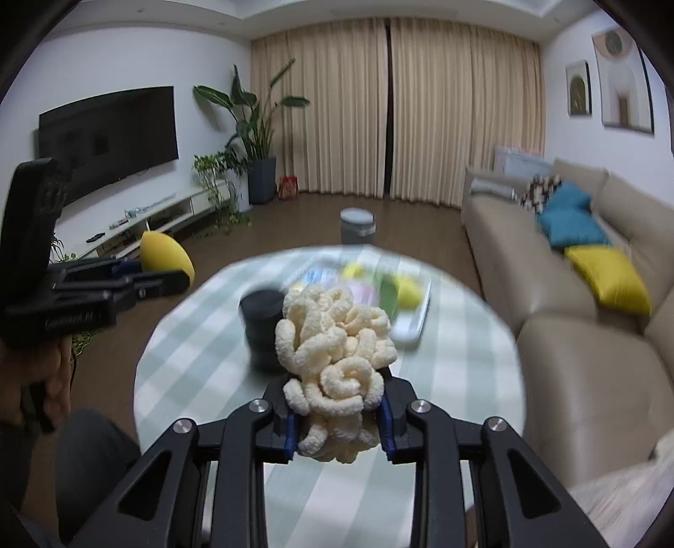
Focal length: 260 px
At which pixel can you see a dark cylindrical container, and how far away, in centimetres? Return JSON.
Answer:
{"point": [263, 324], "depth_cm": 30.6}
